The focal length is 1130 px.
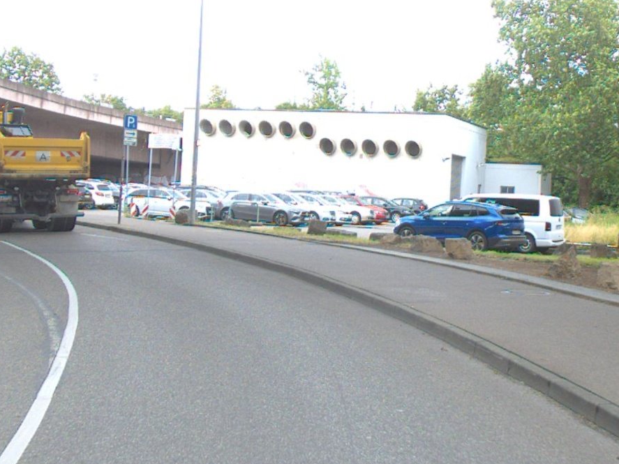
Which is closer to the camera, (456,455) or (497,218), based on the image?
(456,455)

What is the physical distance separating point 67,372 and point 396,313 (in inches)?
204

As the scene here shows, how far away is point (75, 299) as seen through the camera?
50.0ft

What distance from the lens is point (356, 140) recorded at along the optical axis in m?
75.3

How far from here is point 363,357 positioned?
10.2 m

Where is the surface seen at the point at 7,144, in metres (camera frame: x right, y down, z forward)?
(-8.00, -2.23, 30.34)

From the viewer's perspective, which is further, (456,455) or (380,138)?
(380,138)

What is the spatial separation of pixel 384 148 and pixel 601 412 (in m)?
67.4

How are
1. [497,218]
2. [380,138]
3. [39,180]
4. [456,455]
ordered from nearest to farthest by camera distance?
[456,455], [39,180], [497,218], [380,138]

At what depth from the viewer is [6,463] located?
21.0 ft

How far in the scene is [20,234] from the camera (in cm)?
3171

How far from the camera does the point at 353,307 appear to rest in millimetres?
14288

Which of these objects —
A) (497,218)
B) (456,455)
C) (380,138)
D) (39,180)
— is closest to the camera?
(456,455)

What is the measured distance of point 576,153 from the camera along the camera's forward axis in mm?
78712

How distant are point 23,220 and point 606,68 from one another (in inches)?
2230

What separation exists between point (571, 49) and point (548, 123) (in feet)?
18.8

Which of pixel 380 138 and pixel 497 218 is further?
pixel 380 138

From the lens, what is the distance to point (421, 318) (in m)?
12.7

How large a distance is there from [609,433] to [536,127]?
73.4m

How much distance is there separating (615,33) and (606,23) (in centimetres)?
98

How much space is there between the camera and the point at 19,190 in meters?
31.4

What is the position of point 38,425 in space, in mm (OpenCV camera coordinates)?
(-1733, 1179, 7359)

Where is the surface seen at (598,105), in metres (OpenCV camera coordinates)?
(20.03, -8.40, 76.96)
